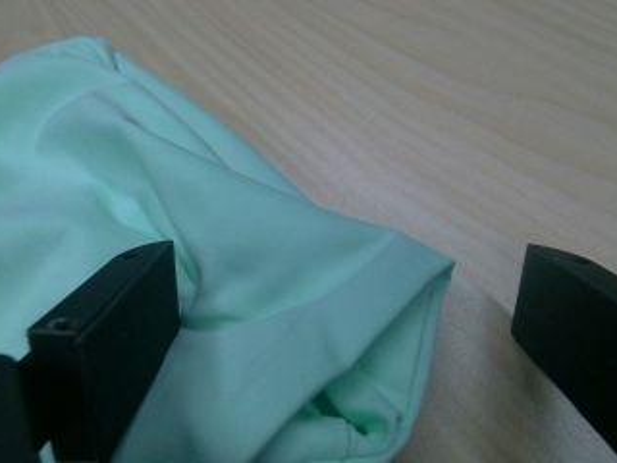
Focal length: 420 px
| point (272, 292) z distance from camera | 0.089 m |
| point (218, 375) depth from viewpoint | 0.081 m |
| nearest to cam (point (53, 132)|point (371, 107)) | point (53, 132) |
